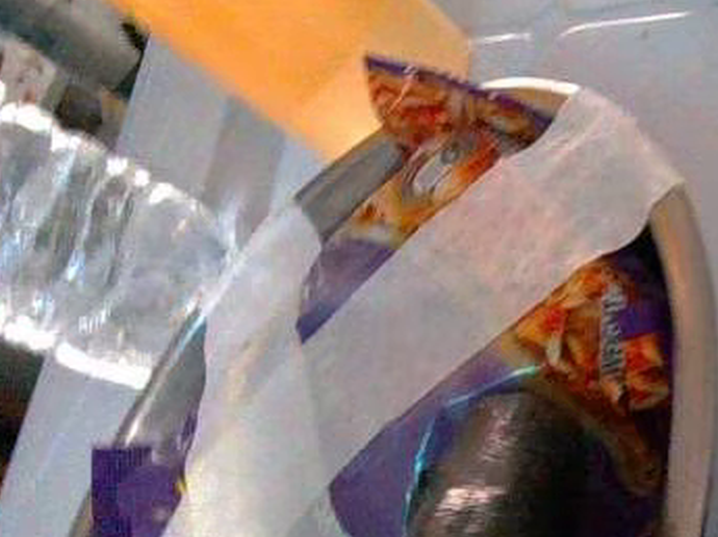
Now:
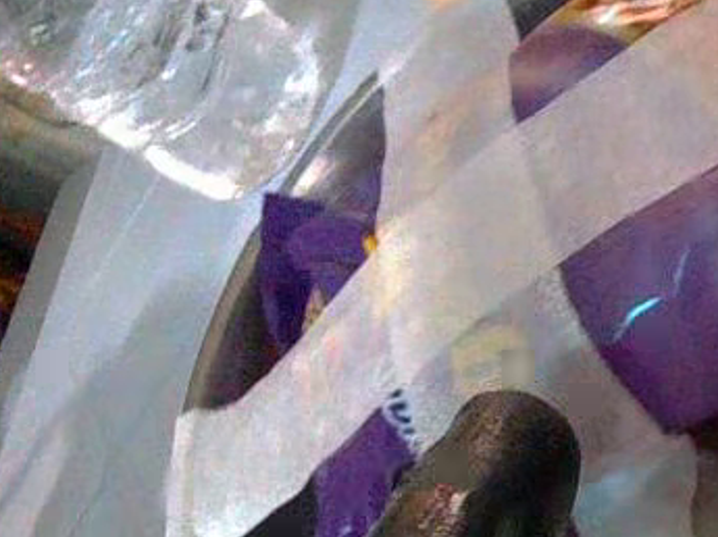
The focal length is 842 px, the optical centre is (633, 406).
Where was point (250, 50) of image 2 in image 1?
[157, 237]
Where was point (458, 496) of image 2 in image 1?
on the gripper
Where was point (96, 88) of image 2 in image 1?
out of view
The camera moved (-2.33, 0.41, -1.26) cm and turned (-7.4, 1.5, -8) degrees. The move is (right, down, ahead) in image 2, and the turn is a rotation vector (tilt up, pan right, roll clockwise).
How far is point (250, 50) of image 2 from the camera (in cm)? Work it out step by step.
Match in image 1: (157, 237)
Lens distortion: small
With the camera's turn undone = (157, 237) rotated by (7.4, -1.5, 8) degrees = (145, 46)
Parallax in x = 145 - 250 = -105 px
Pixels from centre = 145 - 633 = -488 px
Depth = (focal length * move right - pixels from centre * move ahead) / parallax = (842 * (-2.33) - (-488) * (-1.26)) / (-105) = (-1961.86 - 614.88) / (-105) = -2576.74 / (-105) = 24.5 cm
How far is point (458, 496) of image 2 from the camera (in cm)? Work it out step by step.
Match in image 1: it moves with the camera, so can't triangulate
Depth by eye ≈ 7.5 cm
